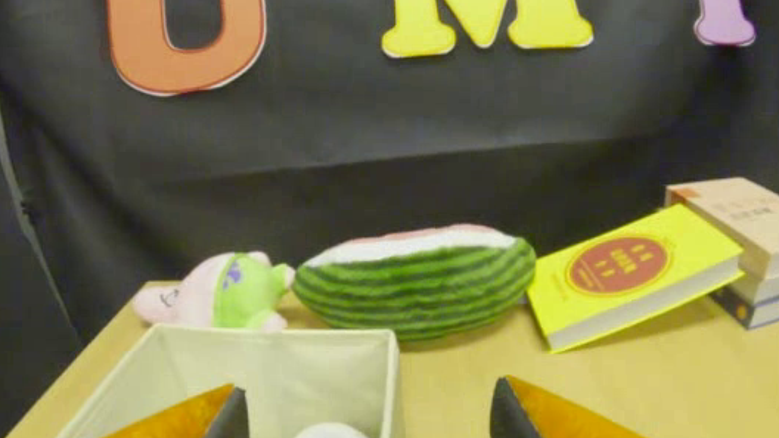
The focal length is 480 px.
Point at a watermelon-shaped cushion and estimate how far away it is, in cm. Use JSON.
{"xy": [419, 277], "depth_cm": 51.5}
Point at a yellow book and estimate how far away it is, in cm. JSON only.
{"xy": [630, 273], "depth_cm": 52.4}
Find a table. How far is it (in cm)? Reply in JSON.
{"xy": [736, 403], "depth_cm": 34.4}
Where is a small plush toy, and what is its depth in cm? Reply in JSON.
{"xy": [220, 288], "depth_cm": 54.4}
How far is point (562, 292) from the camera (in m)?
0.55
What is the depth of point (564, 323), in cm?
50.3
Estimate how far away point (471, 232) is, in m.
0.55
